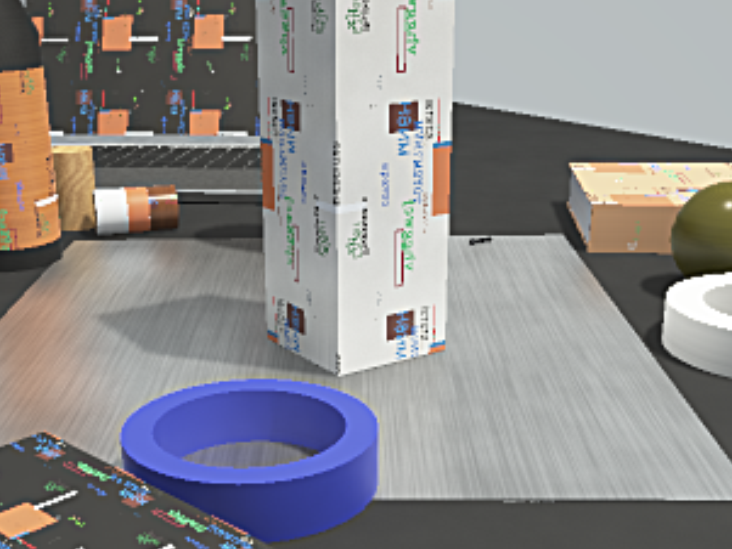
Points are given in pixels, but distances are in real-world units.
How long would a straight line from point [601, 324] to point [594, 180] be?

approx 241 mm

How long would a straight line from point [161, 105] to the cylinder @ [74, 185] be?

approx 341 mm

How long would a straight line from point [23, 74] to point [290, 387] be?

approx 353 mm

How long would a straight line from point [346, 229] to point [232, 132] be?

approx 645 mm

